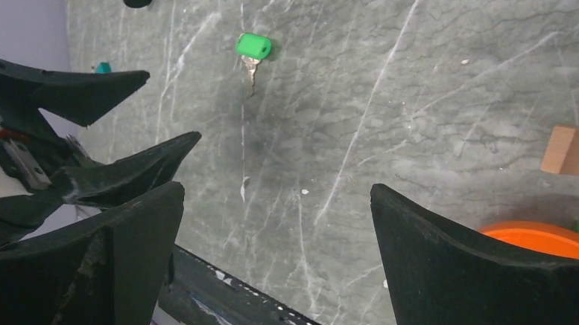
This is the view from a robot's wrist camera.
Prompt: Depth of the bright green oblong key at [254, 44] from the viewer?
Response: 12.2 inches

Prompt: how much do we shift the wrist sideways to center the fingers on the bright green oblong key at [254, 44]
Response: 1.1 inches left

